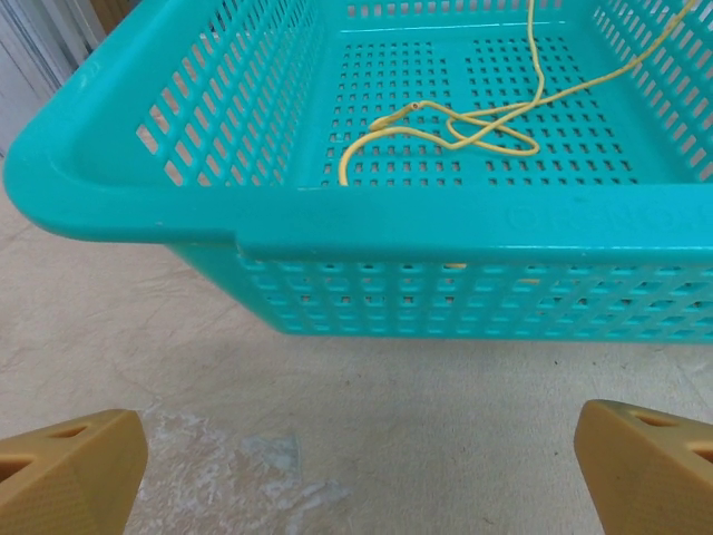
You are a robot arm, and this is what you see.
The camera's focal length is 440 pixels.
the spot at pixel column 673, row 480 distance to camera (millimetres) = 66
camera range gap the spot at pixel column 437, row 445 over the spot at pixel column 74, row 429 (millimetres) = 71
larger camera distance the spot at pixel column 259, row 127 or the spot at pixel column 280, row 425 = spot at pixel column 259, row 127
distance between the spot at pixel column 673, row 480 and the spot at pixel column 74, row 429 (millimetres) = 103
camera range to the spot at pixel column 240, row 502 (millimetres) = 146
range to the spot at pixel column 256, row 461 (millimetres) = 153
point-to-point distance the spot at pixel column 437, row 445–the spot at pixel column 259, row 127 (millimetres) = 157
